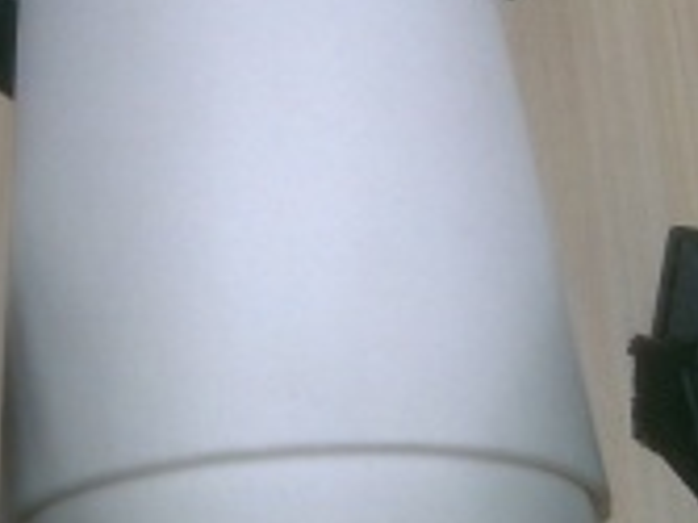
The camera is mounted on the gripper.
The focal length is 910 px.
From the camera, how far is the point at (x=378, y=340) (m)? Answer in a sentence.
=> Measured from the camera, the point at (x=378, y=340) is 0.086 meters away.
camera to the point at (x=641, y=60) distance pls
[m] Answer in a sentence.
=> Looking through the camera, the point at (x=641, y=60) is about 0.302 meters away.
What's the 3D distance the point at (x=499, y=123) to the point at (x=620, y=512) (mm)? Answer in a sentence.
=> distance from the point at (x=499, y=123) to the point at (x=620, y=512) is roughly 170 millimeters
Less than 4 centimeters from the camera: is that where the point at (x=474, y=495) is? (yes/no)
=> No.
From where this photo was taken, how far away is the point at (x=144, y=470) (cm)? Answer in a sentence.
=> Along the camera's viewing axis, the point at (x=144, y=470) is 8.1 centimeters out.
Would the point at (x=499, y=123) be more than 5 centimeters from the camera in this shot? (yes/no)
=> Yes.
